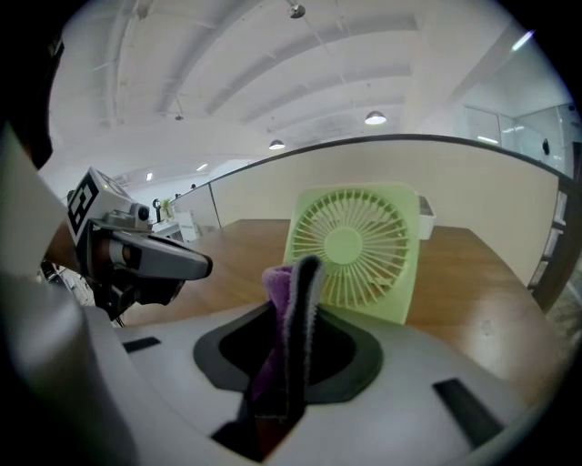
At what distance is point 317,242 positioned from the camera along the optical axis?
0.449 feet

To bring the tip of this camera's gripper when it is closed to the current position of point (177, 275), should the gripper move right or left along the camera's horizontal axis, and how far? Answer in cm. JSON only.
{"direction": "left", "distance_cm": 9.7}

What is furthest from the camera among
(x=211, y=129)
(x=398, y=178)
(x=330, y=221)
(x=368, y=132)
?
(x=368, y=132)

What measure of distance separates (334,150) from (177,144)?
4577 millimetres

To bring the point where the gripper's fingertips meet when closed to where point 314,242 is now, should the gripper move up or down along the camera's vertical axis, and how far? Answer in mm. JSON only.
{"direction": "up", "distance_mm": 45}

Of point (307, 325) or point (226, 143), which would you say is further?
point (226, 143)

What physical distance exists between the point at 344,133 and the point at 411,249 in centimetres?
640.4

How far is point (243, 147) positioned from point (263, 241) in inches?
200.33

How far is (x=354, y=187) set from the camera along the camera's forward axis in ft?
0.42

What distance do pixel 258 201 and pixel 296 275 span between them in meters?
0.60

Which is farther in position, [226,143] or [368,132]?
[368,132]

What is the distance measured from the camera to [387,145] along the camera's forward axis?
309 mm

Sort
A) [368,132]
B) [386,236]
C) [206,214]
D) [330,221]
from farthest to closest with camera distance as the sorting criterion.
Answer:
[368,132] > [206,214] > [330,221] > [386,236]

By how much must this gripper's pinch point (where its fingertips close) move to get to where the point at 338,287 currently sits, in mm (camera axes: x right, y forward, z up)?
(50, 14, 4)

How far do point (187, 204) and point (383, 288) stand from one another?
150.4 centimetres

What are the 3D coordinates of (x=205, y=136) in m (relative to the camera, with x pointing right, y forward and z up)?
(-2.580, 3.140, 2.928)

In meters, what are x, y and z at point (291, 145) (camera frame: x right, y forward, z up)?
(-0.067, 5.404, 3.943)

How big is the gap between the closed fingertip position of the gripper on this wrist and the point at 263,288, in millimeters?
124

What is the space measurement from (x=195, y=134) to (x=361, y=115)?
522.7 cm

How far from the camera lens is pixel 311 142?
17.257ft

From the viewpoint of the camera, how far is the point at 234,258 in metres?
0.33

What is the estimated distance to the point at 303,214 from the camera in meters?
0.15

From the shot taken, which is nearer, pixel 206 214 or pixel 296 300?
pixel 296 300

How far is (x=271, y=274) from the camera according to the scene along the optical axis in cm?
10.0

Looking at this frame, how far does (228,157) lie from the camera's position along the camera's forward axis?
4.02 meters

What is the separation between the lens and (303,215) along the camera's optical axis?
0.505ft

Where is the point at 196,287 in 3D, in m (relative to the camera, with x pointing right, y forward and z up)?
(-0.195, 0.234, -0.106)
